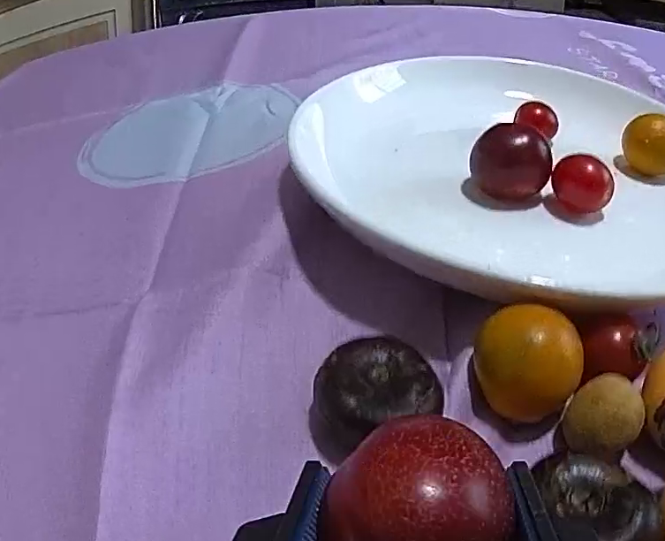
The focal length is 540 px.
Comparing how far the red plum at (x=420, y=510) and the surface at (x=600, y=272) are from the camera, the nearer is the red plum at (x=420, y=510).
